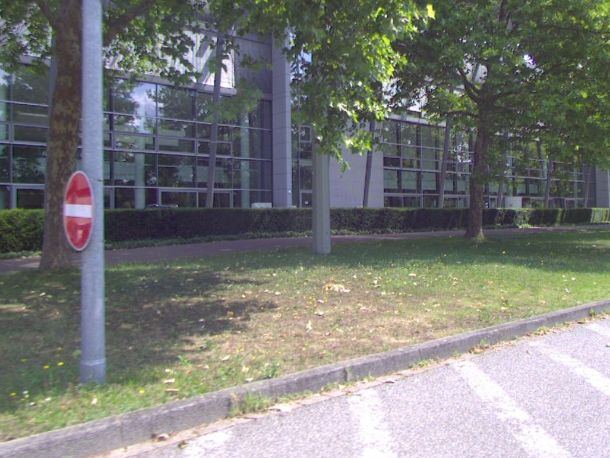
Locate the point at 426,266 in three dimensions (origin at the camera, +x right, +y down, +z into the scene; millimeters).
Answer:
(2520, 734, 12279)

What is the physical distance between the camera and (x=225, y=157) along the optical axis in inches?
1462

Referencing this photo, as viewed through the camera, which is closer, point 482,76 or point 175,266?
point 175,266

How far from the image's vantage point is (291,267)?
40.4ft

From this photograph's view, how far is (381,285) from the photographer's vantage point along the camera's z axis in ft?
32.3

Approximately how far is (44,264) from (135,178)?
2556 cm

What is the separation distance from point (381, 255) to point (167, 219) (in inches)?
368

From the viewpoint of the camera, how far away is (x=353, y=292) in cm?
930

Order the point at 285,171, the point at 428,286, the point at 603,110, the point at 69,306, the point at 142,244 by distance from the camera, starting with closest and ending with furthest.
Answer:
the point at 69,306
the point at 428,286
the point at 603,110
the point at 142,244
the point at 285,171

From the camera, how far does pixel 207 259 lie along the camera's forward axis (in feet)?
50.7

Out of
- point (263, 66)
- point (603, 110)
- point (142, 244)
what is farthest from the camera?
point (142, 244)

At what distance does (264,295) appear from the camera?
358 inches

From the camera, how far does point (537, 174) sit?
205 ft

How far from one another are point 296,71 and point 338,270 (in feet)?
14.4

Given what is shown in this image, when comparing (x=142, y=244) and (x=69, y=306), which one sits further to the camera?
(x=142, y=244)

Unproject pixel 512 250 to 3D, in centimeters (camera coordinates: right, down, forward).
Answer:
(551, 55, 1563)

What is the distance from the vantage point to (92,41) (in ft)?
14.8

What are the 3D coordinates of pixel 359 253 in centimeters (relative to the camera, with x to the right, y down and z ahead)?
(141, 62, 1547)

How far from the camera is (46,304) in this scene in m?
8.50

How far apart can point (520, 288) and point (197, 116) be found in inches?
1427

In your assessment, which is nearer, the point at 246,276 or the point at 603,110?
the point at 246,276

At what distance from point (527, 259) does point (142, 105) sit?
30.7 m

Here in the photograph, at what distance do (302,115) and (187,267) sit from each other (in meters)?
5.46
